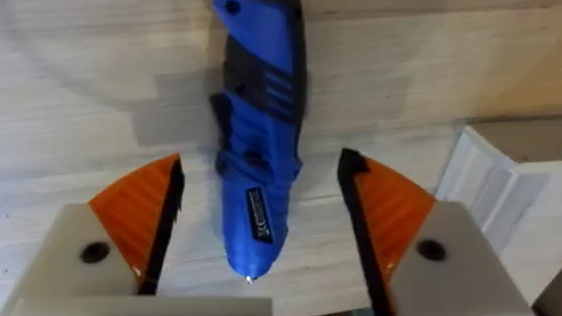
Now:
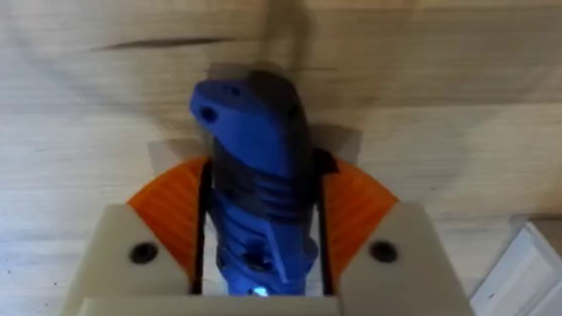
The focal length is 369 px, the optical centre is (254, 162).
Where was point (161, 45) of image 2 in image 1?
out of view
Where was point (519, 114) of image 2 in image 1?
[449, 23]
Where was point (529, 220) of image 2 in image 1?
[467, 124]
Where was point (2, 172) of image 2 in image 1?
[3, 103]
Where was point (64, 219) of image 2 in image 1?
[64, 152]
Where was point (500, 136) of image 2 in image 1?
[436, 44]
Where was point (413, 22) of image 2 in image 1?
out of view
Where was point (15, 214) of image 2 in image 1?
[15, 149]
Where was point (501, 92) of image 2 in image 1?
[433, 2]
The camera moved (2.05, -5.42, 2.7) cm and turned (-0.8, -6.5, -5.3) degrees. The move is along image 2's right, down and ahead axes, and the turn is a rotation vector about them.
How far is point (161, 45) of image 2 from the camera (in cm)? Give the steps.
In image 1: out of view, so can't triangulate
Depth ≈ 16.1 cm
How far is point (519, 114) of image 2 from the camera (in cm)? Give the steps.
In image 1: (449, 23)
Lens distortion: small
Corrected for the turn = (449, 23) rotated by (0.8, 6.5, 5.3) degrees = (521, 29)
Parallax in y = 29 − 114 = -85 px
Pixels from centre = 29 − 162 = -133 px
Depth = (focal length × move down − pixels from centre × move ahead) ÷ parallax = (369 × (-5.42) − (-133) × 2.7) ÷ (-85) = (-1999.98 − (-359.1)) ÷ (-85) = -1640.88 ÷ (-85) = 19.3 cm
